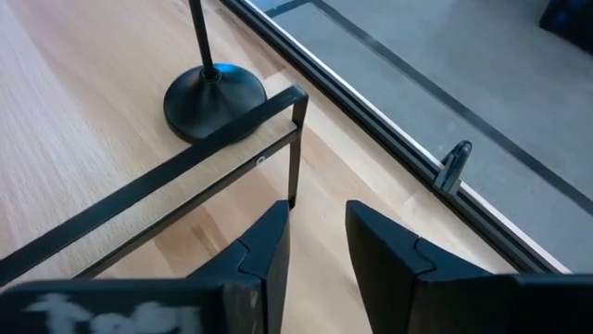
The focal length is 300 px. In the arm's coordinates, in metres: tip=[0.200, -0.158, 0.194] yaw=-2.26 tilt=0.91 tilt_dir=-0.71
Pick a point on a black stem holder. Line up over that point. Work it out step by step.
Black stem holder: pixel (215, 93)
Spot straight below the gripper: (300, 300)
Offset right in the picture ≈ -0.060 m
Offset up in the picture ≈ 0.095 m
Picture right, in the arm's axes = (cos(yaw), sin(yaw)) = (cos(-2.26), sin(-2.26)) = (-0.636, -0.772)
Picture up, in the arm's axes = (-sin(yaw), cos(yaw)) = (0.772, -0.636)
Move = offset right · picture right + offset up · picture up = -0.060 · (-0.636, -0.772) + 0.095 · (0.772, -0.636) = (0.112, -0.014) m
Target = tip + move = (0.200, -0.158) + (0.112, -0.014) = (0.312, -0.172) m
Length of the move = √(0.112² + (-0.014)²) = 0.113 m
Lined up before the move (within 0.02 m)? 0.113 ≥ 0.02, so no
